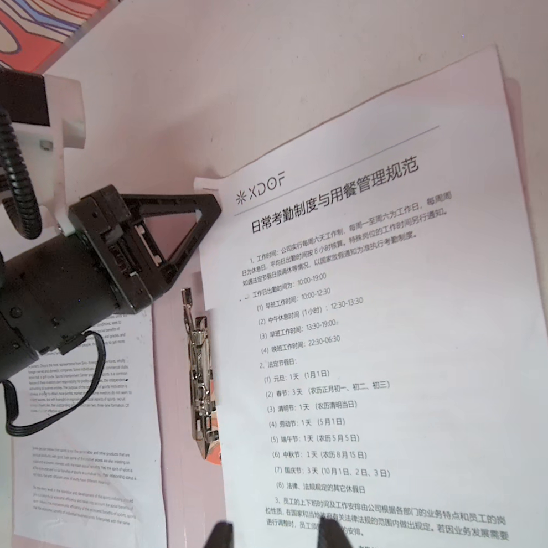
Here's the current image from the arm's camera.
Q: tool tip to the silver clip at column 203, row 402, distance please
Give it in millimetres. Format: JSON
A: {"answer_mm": 217}
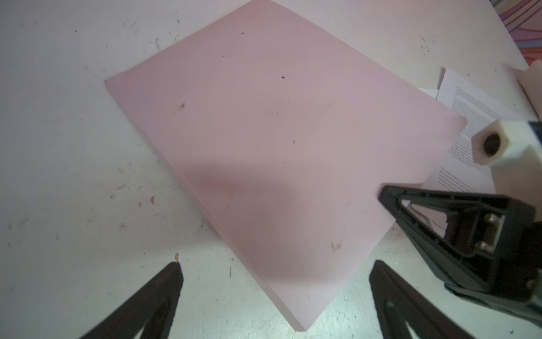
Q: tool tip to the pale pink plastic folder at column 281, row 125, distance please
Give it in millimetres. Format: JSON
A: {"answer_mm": 135}
